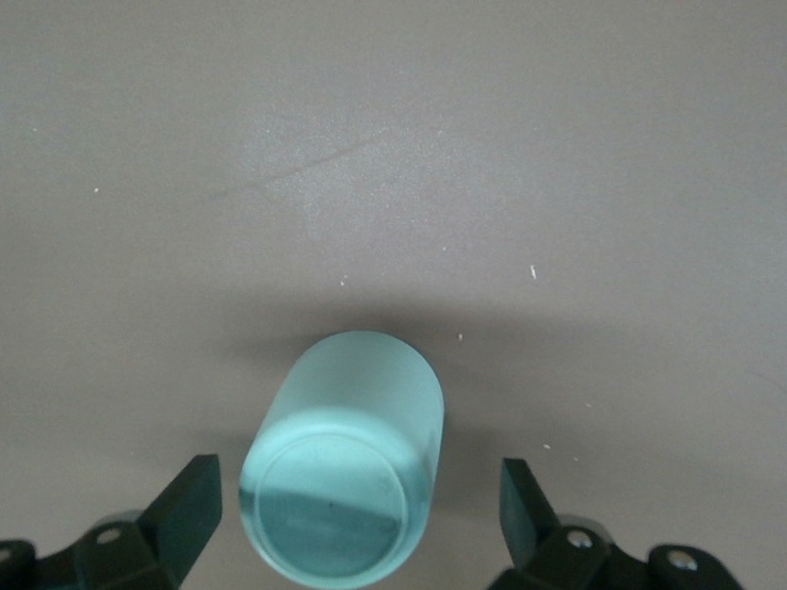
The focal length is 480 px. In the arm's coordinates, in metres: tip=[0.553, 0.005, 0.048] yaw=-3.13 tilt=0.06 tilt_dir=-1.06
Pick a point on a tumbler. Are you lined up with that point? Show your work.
Tumbler: pixel (343, 461)
Where the gripper would land: (365, 470)
Error right in the picture ≈ -0.004 m
Error up in the picture ≈ 0.016 m
Picture right, in the arm's axes = (cos(yaw), sin(yaw)) = (cos(-3.13), sin(-3.13)) = (-1.000, -0.012)
Picture up, in the arm's axes = (-sin(yaw), cos(yaw)) = (0.012, -1.000)
Move = error right × picture right + error up × picture up = -0.004 × (-1.000, -0.012) + 0.016 × (0.012, -1.000) = (0.004, -0.016) m
New position = tip + move = (0.553, 0.005) + (0.004, -0.016) = (0.557, -0.011) m
Length of the move = √(0.004² + (-0.016)²) = 0.016 m
Lined up (within 0.02 m)? 0.016 < 0.02, so yes
